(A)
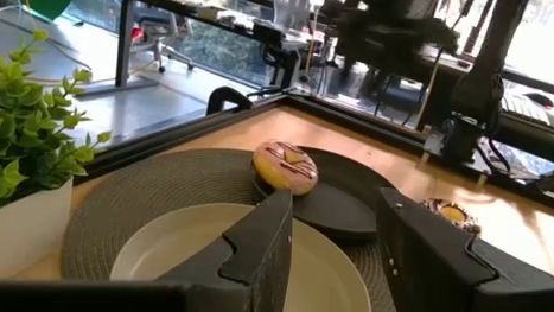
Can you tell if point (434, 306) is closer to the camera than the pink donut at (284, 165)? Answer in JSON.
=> {"result": true}
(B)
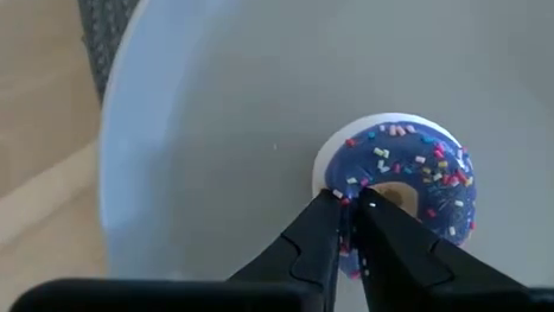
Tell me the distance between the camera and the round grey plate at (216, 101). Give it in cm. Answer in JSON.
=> {"result_cm": 11.7}
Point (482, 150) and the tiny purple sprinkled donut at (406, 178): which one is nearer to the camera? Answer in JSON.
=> {"result": "tiny purple sprinkled donut at (406, 178)"}
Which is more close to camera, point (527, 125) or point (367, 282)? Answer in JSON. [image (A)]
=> {"result": "point (367, 282)"}
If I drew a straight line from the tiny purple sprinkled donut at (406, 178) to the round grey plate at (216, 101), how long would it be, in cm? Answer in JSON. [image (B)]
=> {"result_cm": 6.0}
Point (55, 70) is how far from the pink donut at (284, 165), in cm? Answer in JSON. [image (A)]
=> {"result_cm": 332.8}
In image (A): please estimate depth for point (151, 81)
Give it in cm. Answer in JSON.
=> {"result_cm": 355.5}
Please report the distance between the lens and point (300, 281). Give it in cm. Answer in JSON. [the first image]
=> {"result_cm": 34.0}
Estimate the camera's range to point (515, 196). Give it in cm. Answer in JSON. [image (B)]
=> {"result_cm": 13.2}
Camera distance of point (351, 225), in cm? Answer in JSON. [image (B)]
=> {"result_cm": 9.5}
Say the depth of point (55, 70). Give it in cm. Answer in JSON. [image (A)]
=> {"result_cm": 316.7}
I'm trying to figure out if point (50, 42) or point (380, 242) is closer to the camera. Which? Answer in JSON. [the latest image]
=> {"result": "point (380, 242)"}
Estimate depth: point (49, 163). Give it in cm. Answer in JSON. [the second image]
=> {"result_cm": 11.9}
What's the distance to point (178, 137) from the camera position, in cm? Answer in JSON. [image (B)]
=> {"result_cm": 11.5}
